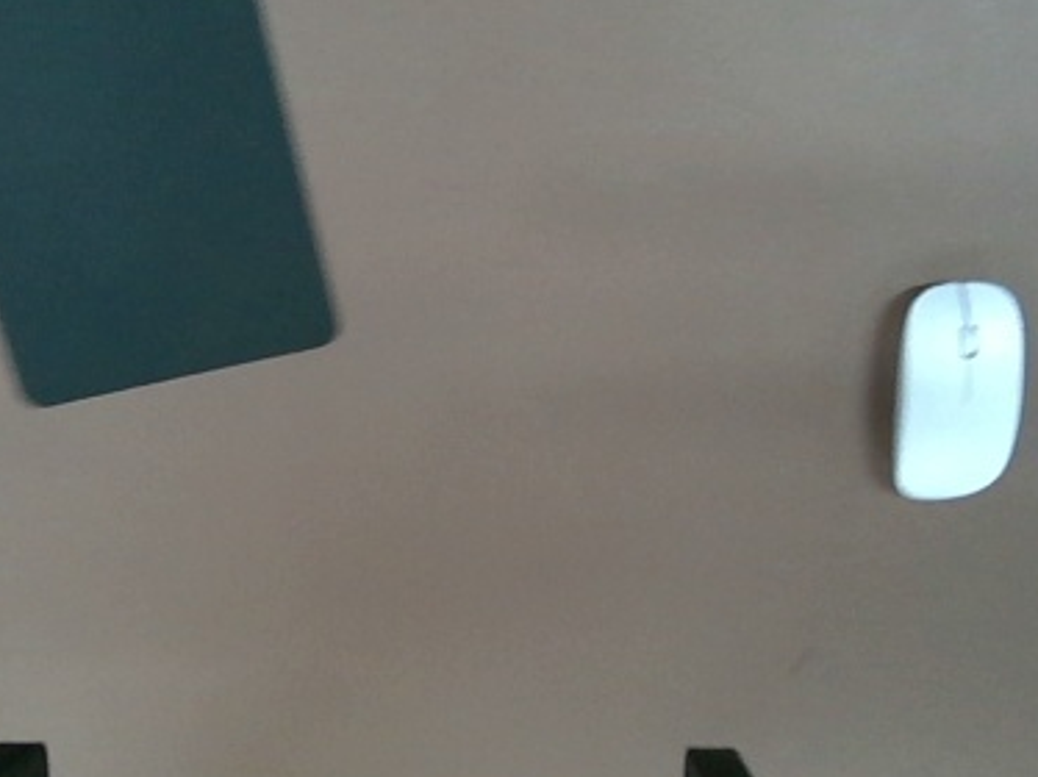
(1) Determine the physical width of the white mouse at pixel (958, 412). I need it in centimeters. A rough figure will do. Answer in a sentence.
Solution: Edge to edge, the white mouse at pixel (958, 412) spans 6 centimeters.
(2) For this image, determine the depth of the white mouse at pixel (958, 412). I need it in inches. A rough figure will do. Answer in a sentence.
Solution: The camera sees the white mouse at pixel (958, 412) at a depth of 21 inches.
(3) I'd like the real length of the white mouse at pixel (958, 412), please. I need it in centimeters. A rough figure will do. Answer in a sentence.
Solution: The longest visible dimension of the white mouse at pixel (958, 412) is 11 centimeters.
